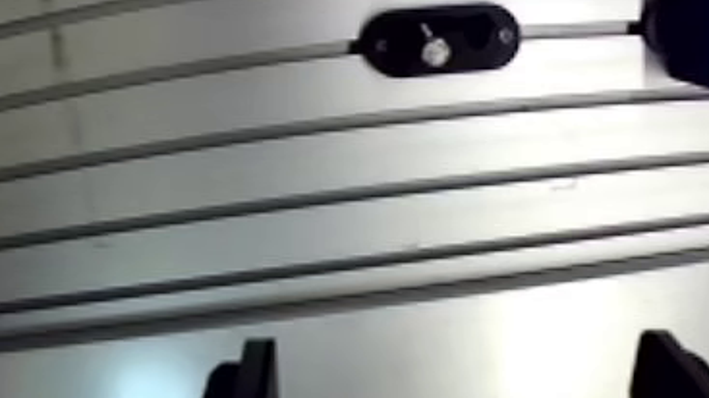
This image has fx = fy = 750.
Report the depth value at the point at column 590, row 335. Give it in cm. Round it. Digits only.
55

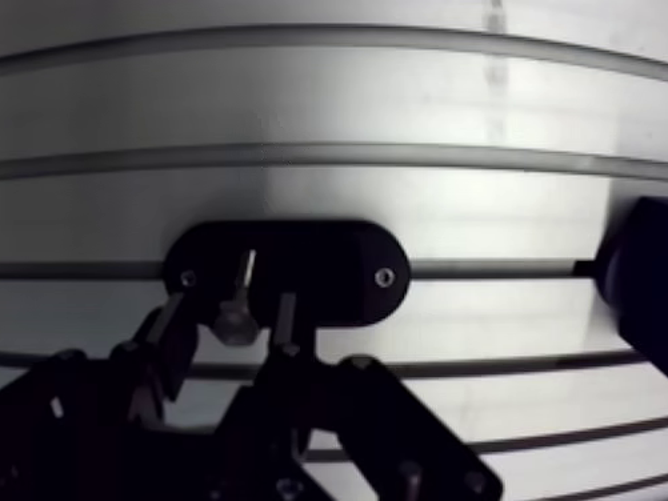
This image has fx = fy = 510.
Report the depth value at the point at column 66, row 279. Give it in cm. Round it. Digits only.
22

